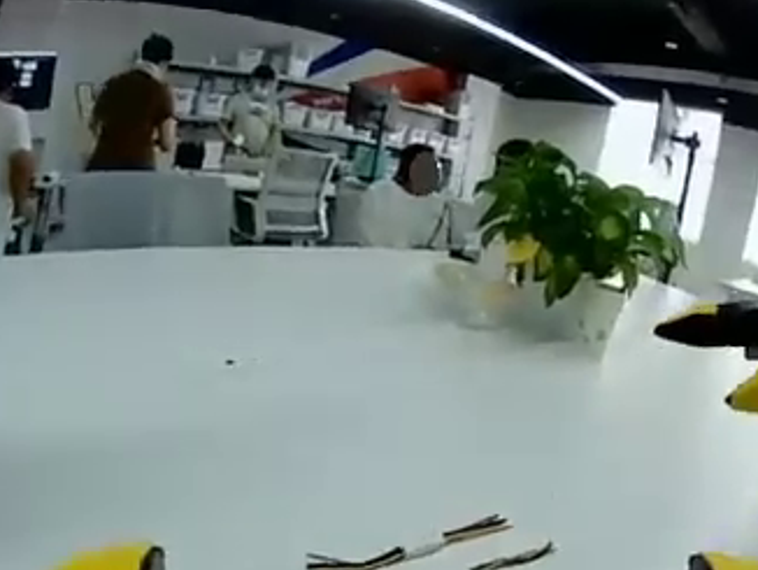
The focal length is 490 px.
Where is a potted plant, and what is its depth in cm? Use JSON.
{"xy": [582, 233], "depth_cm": 77.0}
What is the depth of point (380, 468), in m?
0.403
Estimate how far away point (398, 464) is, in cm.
41.3
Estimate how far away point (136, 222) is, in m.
1.030
